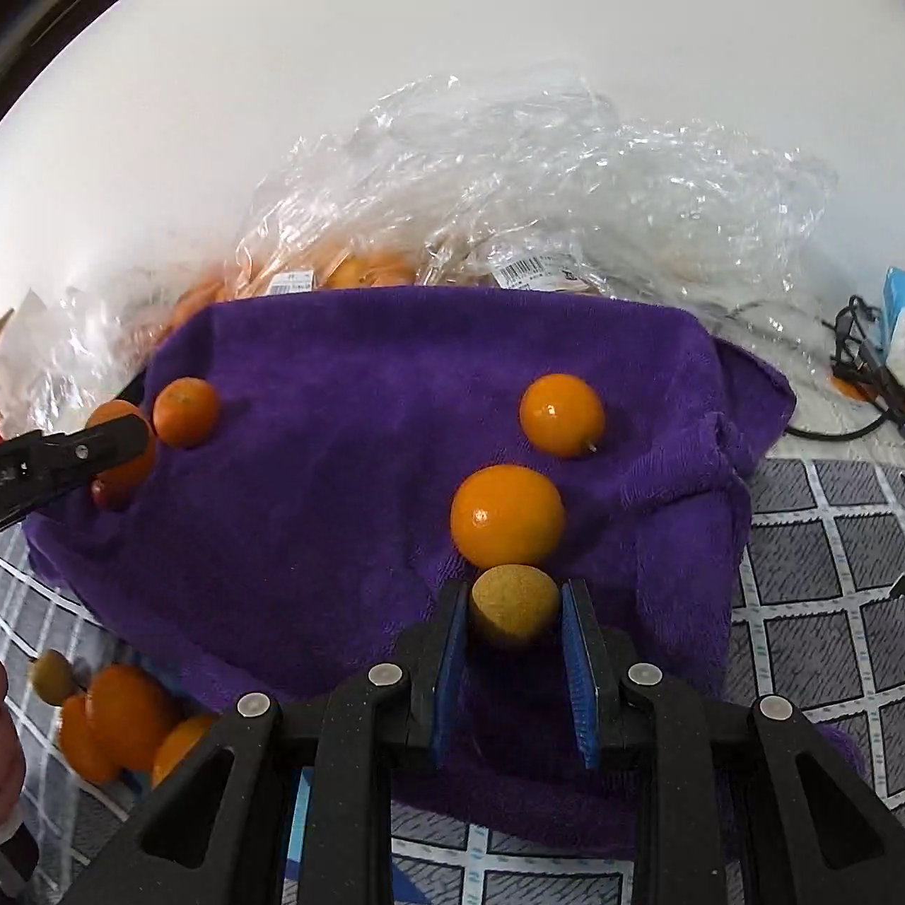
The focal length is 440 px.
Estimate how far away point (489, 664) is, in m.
0.116
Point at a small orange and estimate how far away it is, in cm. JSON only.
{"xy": [508, 517], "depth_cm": 12.3}
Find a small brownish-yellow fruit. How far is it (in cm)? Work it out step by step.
Location: (514, 610)
Endpoints: (514, 564), (514, 647)
Apparent size = 647 − 564 = 83 px
Physical size ≈ 2.2 cm
Depth = focal length × physical size ÷ apparent size = 440 × 2.2 ÷ 83 = 11.7 cm
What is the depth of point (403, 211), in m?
0.267
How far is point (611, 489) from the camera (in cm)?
15.6
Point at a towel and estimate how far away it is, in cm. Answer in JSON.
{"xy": [337, 495], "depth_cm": 16.2}
